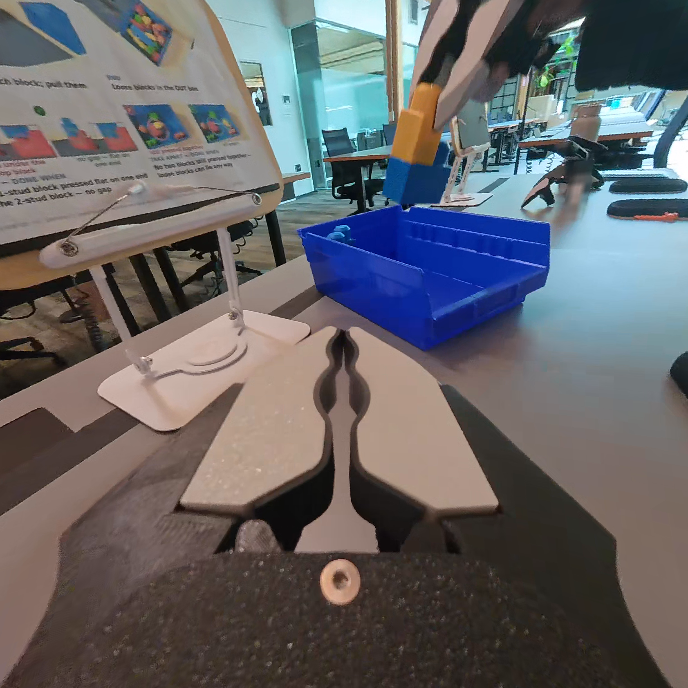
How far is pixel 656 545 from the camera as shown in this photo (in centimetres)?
18.5

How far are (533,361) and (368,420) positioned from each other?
323 mm

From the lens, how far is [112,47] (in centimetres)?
30.0

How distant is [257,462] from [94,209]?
1.022 ft

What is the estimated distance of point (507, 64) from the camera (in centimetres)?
29.4

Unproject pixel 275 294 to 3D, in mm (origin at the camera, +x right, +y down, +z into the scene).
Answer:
(-119, -84, 583)

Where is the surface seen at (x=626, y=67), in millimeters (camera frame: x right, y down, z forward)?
(255, -248, 304)

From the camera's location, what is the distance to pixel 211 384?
363 mm

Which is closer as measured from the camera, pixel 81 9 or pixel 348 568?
pixel 348 568

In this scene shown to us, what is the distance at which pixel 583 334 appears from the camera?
1.230ft

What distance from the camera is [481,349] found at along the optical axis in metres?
0.371

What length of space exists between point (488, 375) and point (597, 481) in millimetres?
129

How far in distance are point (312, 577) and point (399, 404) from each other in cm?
4.8

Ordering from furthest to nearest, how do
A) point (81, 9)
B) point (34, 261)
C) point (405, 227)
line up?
point (405, 227) > point (81, 9) > point (34, 261)

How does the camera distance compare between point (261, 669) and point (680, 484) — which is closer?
point (261, 669)

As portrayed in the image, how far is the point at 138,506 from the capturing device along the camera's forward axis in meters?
0.061

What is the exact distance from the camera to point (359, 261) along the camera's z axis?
1.340 ft
